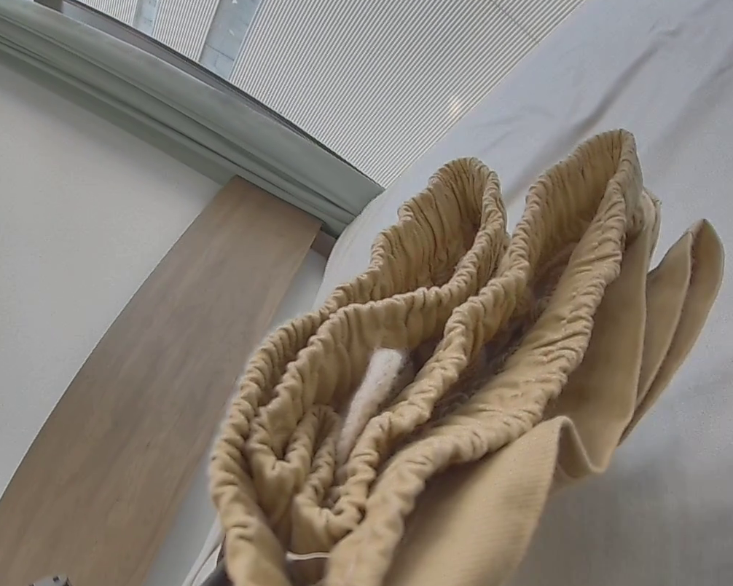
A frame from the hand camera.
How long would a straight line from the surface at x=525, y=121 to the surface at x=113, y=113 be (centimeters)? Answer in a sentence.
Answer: The direct distance between the surface at x=525, y=121 and the surface at x=113, y=113 works out to 144.8 cm.
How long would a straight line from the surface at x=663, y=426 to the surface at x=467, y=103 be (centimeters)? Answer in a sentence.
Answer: The direct distance between the surface at x=663, y=426 and the surface at x=467, y=103 works out to 113.6 cm.
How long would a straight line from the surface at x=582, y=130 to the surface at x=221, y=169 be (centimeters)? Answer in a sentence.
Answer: The direct distance between the surface at x=582, y=130 and the surface at x=221, y=169 works out to 123.4 cm.
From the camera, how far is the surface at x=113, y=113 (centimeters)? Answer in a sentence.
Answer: Seen from the camera, the surface at x=113, y=113 lies at a depth of 122.1 cm.
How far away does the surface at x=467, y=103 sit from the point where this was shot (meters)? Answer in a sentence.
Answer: The depth of the surface at x=467, y=103 is 1.112 m.
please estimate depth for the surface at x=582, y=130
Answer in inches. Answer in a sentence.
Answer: The depth of the surface at x=582, y=130 is 18.2 in.
